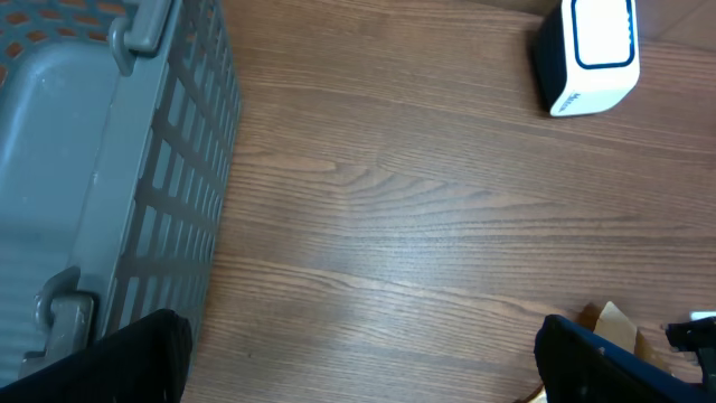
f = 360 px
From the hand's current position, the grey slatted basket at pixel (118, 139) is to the left.
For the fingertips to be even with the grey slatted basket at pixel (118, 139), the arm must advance 79 mm.
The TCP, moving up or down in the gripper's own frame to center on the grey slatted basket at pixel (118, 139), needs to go 28 mm up.
